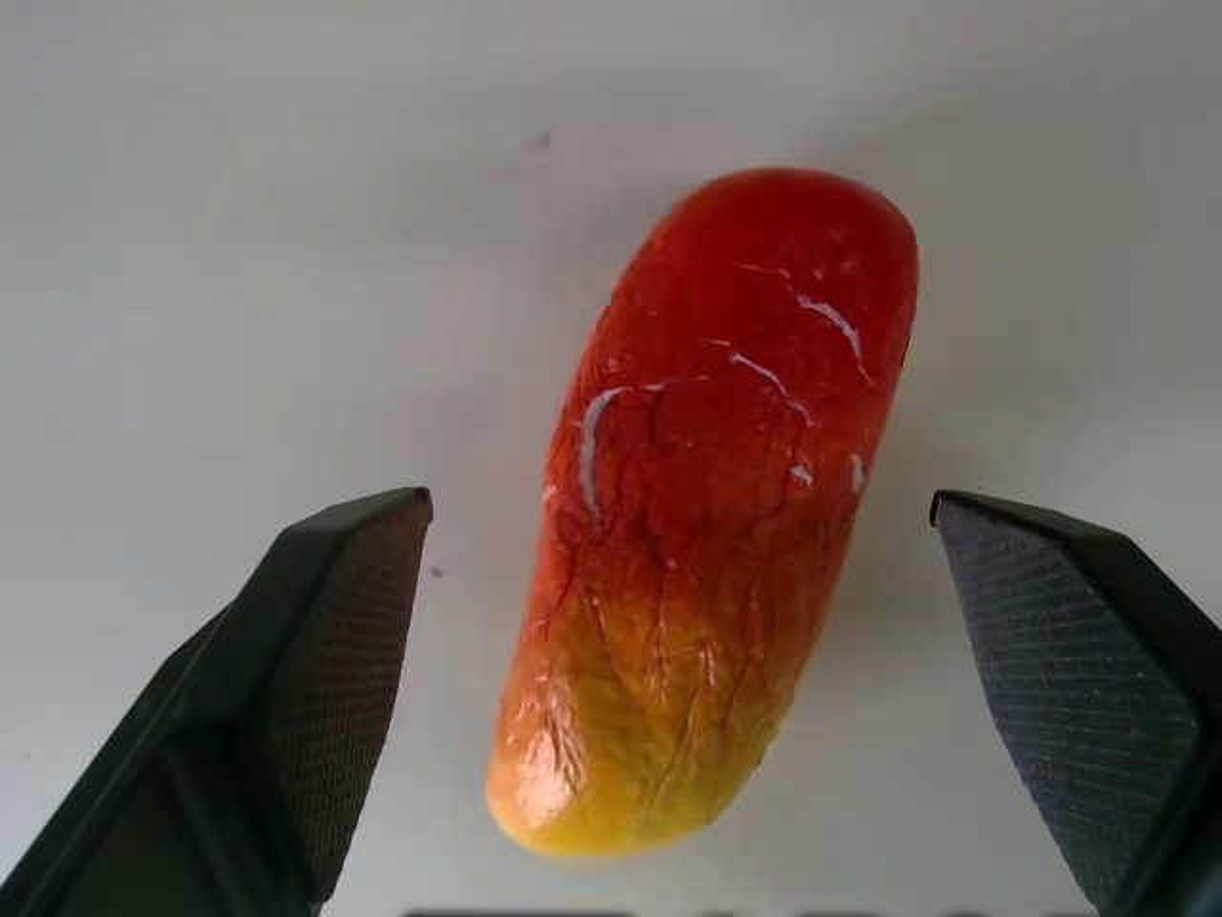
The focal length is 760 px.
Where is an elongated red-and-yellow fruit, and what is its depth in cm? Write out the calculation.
Pixel: (728, 402)
Opposite edges: (547, 471), (841, 560)
Apparent span = sqrt((841 - 547)^2 + (560 - 471)^2) = 307 px
Real span ≈ 4.2 cm
Depth = focal length * real span / apparent span = 760 * 4.2 / 307 = 10.4 cm
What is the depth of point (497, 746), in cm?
11.1
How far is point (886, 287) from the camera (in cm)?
10.2
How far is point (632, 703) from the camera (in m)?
0.100
